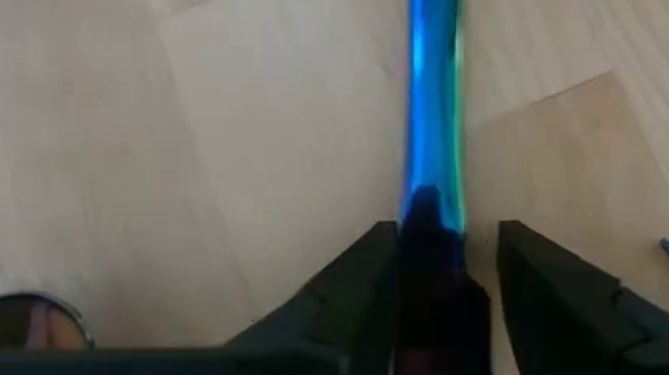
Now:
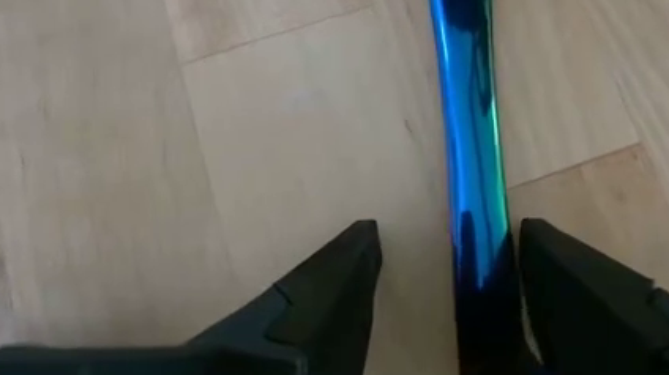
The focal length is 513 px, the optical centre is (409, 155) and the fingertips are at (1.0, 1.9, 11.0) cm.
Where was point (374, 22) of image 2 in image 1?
out of view
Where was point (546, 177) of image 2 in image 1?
[523, 107]
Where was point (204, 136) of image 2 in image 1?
[183, 90]
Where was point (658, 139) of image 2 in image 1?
[630, 66]
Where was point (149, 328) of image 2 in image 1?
[144, 285]
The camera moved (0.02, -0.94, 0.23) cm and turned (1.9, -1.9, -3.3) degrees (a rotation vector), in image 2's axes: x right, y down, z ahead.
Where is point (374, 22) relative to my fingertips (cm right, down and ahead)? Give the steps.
Match in image 1: out of view, so can't triangulate
Depth ~ 11.4 cm
Right of the camera = (x - centre x) * depth / focal length = (374 - 409) * 11.4 / 513 = -0.8 cm
Down from the camera = (y - centre y) * depth / focal length = (22 - 155) * 11.4 / 513 = -3.0 cm
From the fingertips = (right, down, depth) - fingertips = (-0.8, -3.0, 11.4) - (1.0, 1.9, 11.0) = (-1.8, -4.9, 0.4) cm
Is that point where the fingertips would close? no
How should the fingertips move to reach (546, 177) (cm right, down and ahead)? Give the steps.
Match in image 1: (523, 107)
Lens distortion: small
Corrected for the turn = (523, 107) rotated by (-1.9, 1.9, 3.3) degrees = (543, 131)
Parallax in y = 131 - 177 = -46 px
Pixels from centre = 131 - 155 = -24 px
Depth = (focal length * move down - pixels from centre * move ahead) / parallax = (513 * (-0.94) - (-24) * 0.23) / (-46) = (-482.22 - (-5.52)) / (-46) = -476.7 / (-46) = 10.4 cm
Right of the camera = (x - centre x) * depth / focal length = (546 - 409) * 10.4 / 513 = 2.8 cm
Down from the camera = (y - centre y) * depth / focal length = (177 - 155) * 10.4 / 513 = 0.4 cm
From the fingertips = (right, down, depth) - fingertips = (2.8, 0.4, 10.4) - (1.0, 1.9, 11.0) = (1.8, -1.5, -0.6) cm
Is that point where the fingertips would close? maybe
